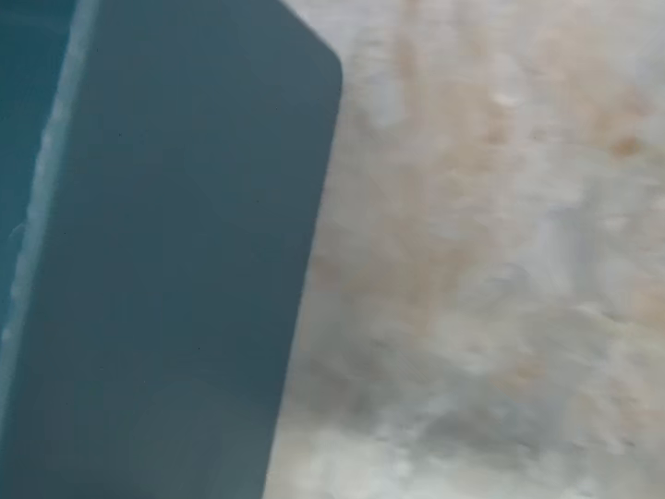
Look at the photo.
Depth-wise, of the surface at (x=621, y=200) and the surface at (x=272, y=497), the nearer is the surface at (x=621, y=200).
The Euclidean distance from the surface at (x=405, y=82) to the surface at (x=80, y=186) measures 2.9 inches.
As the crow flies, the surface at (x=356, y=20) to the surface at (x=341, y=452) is 3.5 inches.
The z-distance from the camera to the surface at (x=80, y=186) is 3.3 inches.
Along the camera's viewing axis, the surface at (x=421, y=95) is 5.3 inches out.
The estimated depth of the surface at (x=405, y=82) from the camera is 5.3 inches.
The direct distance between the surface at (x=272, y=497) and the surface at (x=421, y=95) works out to 3.5 inches.
